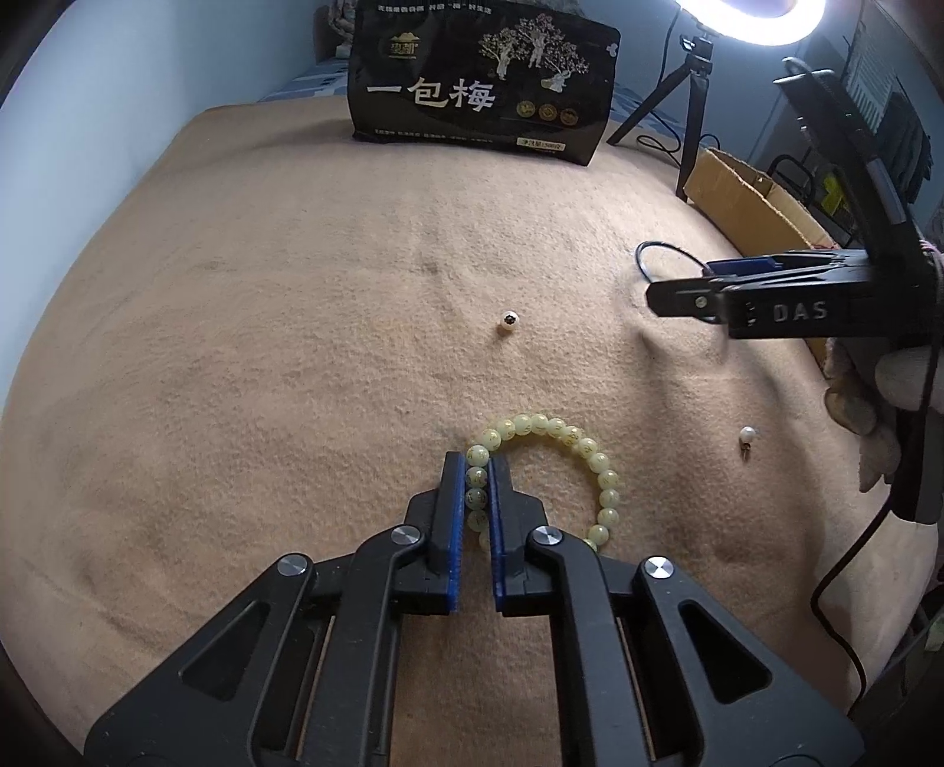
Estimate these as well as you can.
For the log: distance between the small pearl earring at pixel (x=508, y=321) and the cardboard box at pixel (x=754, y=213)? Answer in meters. I'd say 0.268 m.
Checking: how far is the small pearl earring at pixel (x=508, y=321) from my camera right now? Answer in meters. Roughly 0.163 m.
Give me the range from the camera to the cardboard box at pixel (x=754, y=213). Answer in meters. Around 0.226 m.
